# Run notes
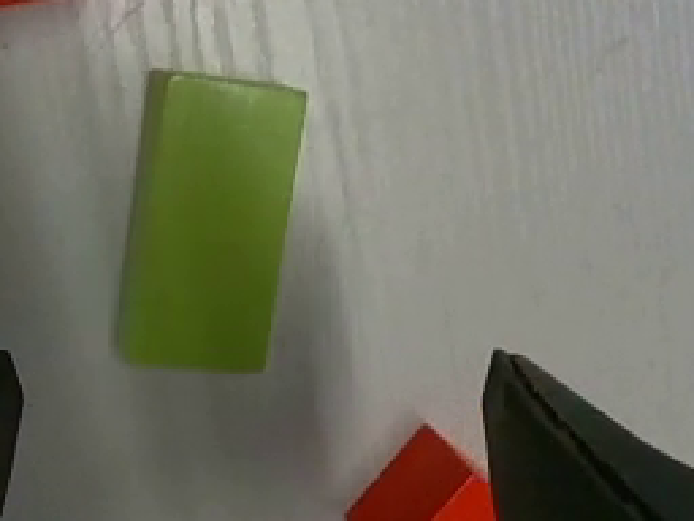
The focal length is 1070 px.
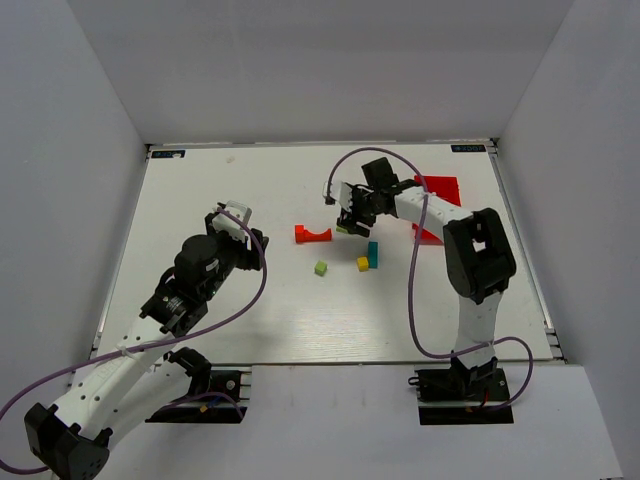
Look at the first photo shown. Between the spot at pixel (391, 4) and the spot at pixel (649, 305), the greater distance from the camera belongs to the spot at pixel (649, 305).
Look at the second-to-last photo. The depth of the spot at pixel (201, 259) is 180 mm.
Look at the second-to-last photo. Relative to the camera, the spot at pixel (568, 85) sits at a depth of 205 mm.
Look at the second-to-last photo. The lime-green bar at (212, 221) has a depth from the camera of 179 mm.
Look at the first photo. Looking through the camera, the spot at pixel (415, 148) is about 199 mm away.
